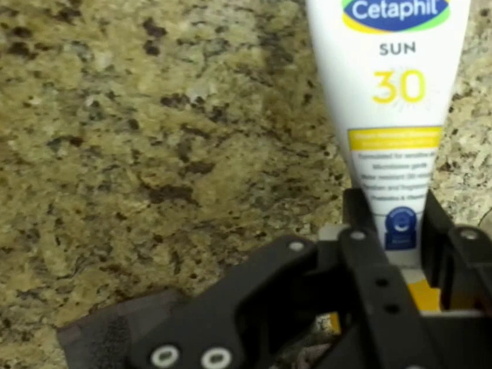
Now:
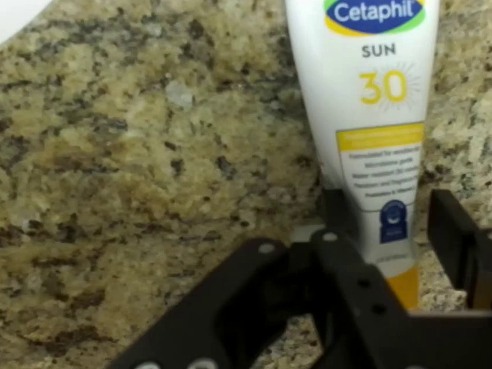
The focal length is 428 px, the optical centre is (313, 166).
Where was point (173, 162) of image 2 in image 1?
[306, 95]
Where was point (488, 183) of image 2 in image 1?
[478, 185]
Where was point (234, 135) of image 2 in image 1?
hidden
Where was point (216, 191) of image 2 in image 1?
[322, 124]
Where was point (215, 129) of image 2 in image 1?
hidden
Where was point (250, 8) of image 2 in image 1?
hidden
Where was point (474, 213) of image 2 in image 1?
[463, 202]
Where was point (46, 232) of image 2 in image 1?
[204, 109]
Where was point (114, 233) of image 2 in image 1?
[245, 127]
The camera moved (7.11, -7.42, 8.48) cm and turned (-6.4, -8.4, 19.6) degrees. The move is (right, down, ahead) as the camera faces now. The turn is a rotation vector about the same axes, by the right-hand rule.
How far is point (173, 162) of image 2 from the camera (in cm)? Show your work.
Same point in image 1: (306, 95)
Lens distortion: small
Corrected for the turn = (306, 95) rotated by (6.4, 8.4, -19.6) degrees = (336, 41)
Shift in x = 336 - 173 = 163 px
Pixels from centre = 336 - 313 = 23 px
Depth = (focal length × move right - pixels from centre × move ahead) / shift = (428 × 7.11 - 23 × 8.48) / 163 = (3043.08 - 195.04) / 163 = 2848.04 / 163 = 17.5 cm
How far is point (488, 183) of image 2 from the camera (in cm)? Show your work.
Same point in image 1: (478, 185)
Lens distortion: small
Corrected for the turn = (478, 185) rotated by (6.4, 8.4, -19.6) degrees = (544, 65)
Shift in y = 65 - 183 = -118 px
Pixels from centre = 65 - 166 = -101 px
Depth = (focal length × move down - pixels from centre × move ahead) / shift = (428 × (-7.42) - (-101) × 8.48) / (-118) = (-3175.76 - (-856.48)) / (-118) = -2319.28 / (-118) = 19.7 cm
